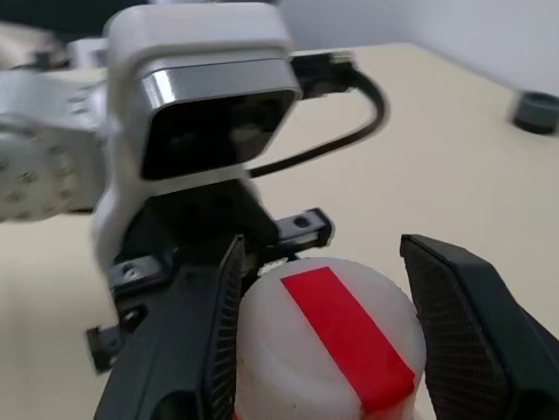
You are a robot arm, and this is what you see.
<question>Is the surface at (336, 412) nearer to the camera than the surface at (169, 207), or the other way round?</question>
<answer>the surface at (336, 412)</answer>
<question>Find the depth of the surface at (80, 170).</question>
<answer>20.1 centimetres</answer>
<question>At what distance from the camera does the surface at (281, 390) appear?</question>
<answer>8.0 centimetres</answer>
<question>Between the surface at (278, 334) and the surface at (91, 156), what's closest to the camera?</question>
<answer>the surface at (278, 334)</answer>
